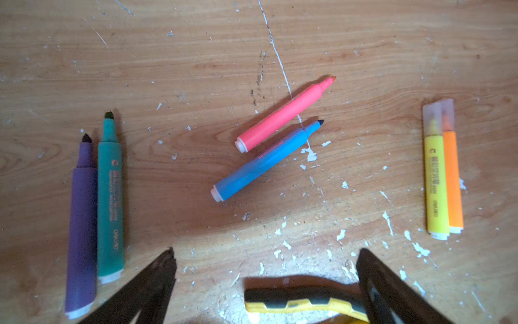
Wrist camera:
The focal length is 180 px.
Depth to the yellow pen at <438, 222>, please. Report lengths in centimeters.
18.1 cm
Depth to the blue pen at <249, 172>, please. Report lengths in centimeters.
15.8 cm
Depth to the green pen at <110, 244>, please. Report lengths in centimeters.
13.5 cm
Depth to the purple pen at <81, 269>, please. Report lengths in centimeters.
13.0 cm
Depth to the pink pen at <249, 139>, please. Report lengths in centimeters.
16.2 cm
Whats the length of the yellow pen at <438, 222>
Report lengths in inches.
5.3 in
